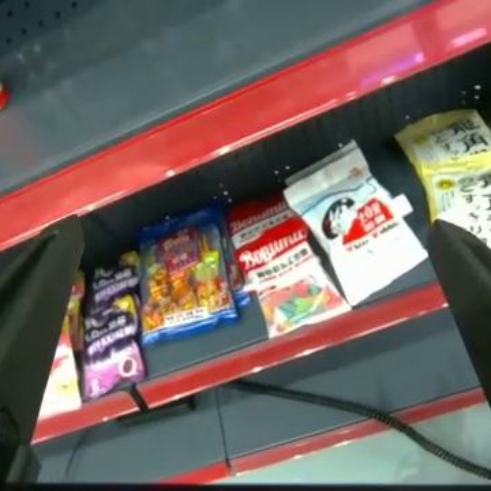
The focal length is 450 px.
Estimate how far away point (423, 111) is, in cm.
75.4
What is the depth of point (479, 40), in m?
0.316
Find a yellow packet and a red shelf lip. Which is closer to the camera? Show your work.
Yellow packet: pixel (450, 135), depth ~ 72.0 cm
Red shelf lip: pixel (450, 26), depth ~ 31.2 cm
Compare the depths: 31.2 < 72.0
Closer to the camera: red shelf lip
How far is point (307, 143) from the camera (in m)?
0.764
